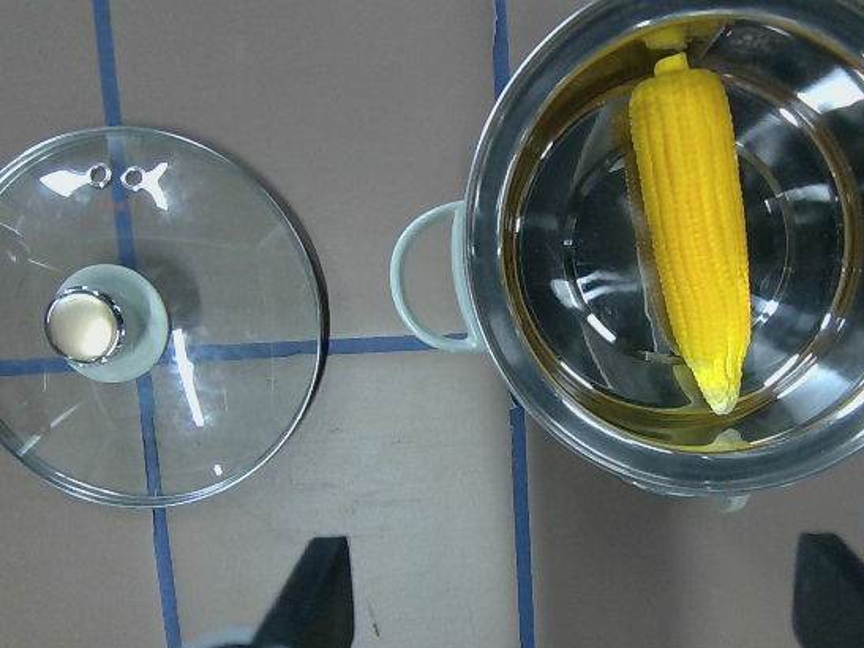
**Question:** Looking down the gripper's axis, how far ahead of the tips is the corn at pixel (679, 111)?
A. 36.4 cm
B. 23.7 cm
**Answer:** B

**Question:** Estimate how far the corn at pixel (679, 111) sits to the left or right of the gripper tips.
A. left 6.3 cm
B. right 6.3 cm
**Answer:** B

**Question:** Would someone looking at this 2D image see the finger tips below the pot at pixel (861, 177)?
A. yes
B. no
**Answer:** A

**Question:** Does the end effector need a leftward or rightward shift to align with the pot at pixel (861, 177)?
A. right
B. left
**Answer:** A

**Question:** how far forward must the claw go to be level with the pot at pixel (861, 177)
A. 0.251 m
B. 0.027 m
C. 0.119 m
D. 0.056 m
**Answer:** A

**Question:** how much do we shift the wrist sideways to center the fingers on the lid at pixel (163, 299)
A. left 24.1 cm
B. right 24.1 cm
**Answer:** A

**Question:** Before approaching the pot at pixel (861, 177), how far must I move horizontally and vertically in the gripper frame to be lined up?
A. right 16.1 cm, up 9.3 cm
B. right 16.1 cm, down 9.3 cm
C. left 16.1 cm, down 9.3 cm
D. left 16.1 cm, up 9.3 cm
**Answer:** A

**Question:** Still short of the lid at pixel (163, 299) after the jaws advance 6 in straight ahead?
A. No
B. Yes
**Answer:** B

